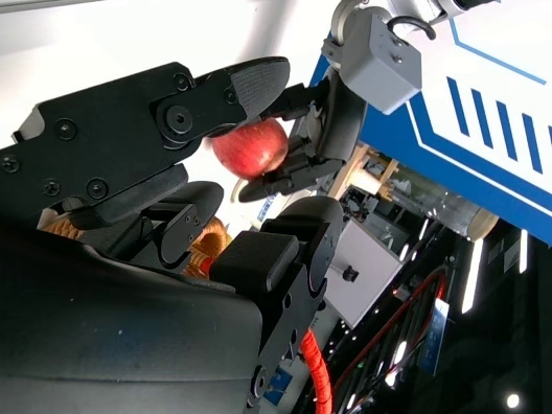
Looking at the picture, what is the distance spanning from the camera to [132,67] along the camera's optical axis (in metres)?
0.243

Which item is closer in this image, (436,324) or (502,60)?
(502,60)

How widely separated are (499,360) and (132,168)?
3.646 metres

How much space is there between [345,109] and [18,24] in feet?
0.895

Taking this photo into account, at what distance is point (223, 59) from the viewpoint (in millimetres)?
336

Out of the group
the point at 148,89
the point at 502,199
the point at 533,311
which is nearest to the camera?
the point at 148,89

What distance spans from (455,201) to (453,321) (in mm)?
2874

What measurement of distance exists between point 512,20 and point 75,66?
3.097 ft

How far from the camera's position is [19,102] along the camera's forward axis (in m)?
0.187

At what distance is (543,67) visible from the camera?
0.891 metres

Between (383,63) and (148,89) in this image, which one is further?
(383,63)

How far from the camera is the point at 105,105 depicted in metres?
0.076

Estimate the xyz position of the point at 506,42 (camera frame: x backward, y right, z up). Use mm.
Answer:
(-894, 501, 359)

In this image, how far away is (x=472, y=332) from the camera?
11.817ft

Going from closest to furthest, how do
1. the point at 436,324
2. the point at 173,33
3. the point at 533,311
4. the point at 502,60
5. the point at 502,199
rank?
the point at 173,33, the point at 502,60, the point at 502,199, the point at 533,311, the point at 436,324

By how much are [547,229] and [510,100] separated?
365mm

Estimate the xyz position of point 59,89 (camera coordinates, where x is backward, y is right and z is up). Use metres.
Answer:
(-0.203, -0.111, 0.060)

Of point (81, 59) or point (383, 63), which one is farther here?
point (383, 63)

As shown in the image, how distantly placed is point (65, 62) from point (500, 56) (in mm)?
979

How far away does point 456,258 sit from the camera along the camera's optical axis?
174.72 inches

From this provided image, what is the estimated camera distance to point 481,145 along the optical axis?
107.0 cm

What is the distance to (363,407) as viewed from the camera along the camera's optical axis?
4122mm

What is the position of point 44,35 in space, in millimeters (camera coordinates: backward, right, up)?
(-177, -104, 77)
